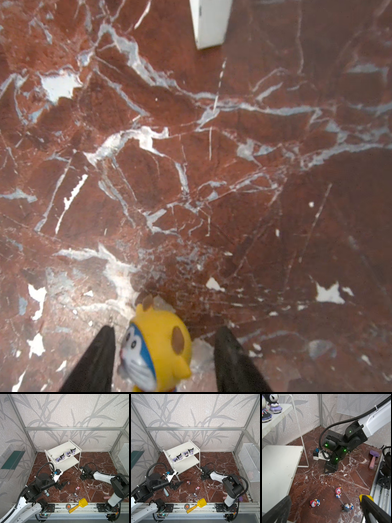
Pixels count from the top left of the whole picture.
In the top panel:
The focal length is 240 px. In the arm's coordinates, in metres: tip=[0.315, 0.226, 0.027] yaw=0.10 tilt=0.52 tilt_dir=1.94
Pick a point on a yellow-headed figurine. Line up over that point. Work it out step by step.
Yellow-headed figurine: pixel (158, 350)
Where the gripper would land: (159, 337)
Offset right in the image ~ 0.002 m
Offset up in the image ~ 0.001 m
Image right, in the arm's axes = (cos(yaw), sin(yaw)) = (cos(0.10), sin(0.10)) = (0.995, 0.100)
Image up, in the arm's axes = (-sin(yaw), cos(yaw)) = (-0.100, 0.995)
Move = offset right * image right + offset up * image up = 0.002 * (0.995, 0.100) + 0.001 * (-0.100, 0.995) = (0.002, 0.001) m
New position = tip + move = (0.315, 0.226) + (0.002, 0.001) = (0.317, 0.227) m
Length of the move = sqrt(0.002**2 + 0.001**2) = 0.002 m
Already lined up (within 0.02 m)? 0.002 < 0.02, so yes
